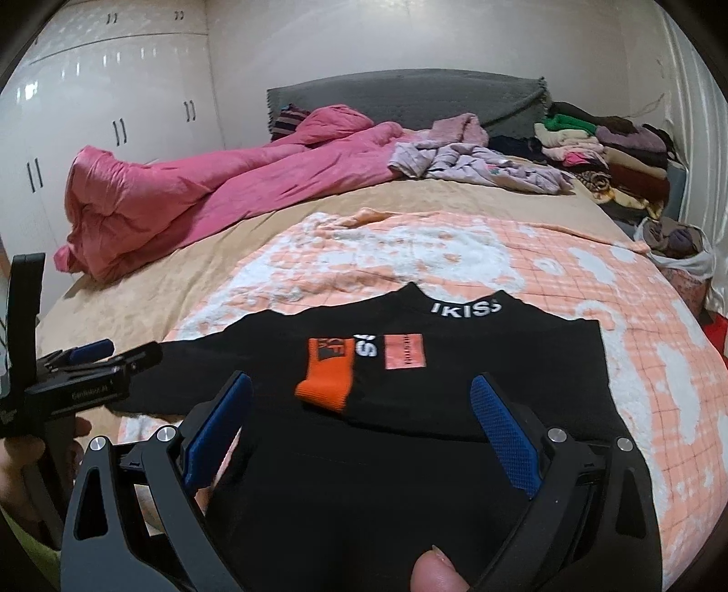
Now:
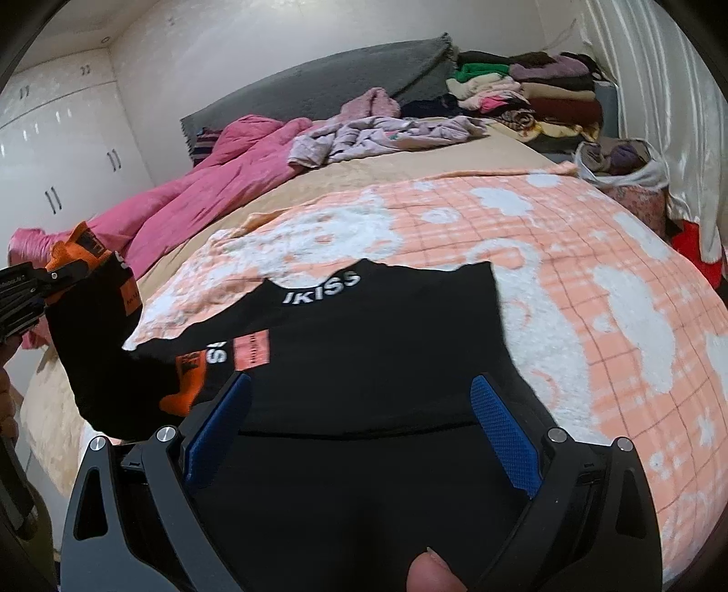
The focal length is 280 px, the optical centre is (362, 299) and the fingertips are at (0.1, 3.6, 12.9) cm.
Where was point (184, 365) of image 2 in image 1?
[321, 350]
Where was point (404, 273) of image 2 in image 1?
[536, 313]
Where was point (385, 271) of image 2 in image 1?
[521, 307]
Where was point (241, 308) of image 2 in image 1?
[384, 305]
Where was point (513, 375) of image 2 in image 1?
[614, 411]
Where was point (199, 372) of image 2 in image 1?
[346, 362]
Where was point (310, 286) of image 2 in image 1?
[456, 302]
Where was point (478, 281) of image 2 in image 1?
[591, 335]
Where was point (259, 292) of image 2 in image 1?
[404, 294]
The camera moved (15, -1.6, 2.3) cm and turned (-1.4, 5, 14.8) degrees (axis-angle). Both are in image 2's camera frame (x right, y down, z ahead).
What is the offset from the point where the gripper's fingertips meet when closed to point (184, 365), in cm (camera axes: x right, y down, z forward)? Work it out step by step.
Match in image 1: (321, 350)
Lens distortion: too large to triangulate
Depth by eye ≈ 26.8 cm
Right of the camera ≈ -20.5 cm
Down from the camera ≈ 7.6 cm
Offset = (right, down, depth) - fingertips = (-20.5, 7.6, 26.8) - (0.1, 3.6, 12.9) = (-20.6, 4.0, 13.9) cm
If I closed now, would that point be between the fingertips? no
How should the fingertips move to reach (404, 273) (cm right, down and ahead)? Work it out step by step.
Match in image 1: (536, 313)
Lens distortion: too large to triangulate
Depth by eye ≈ 31.1 cm
Right of the camera = (x - centre x) * depth / focal length = (404 - 362) * 31.1 / 280 = 4.7 cm
Down from the camera = (y - centre y) * depth / focal length = (273 - 299) * 31.1 / 280 = -2.9 cm
Offset = (right, down, depth) - fingertips = (4.7, -2.9, 31.1) - (0.1, 3.6, 12.9) = (4.6, -6.5, 18.2) cm
If I closed now, would that point be between the fingertips? no
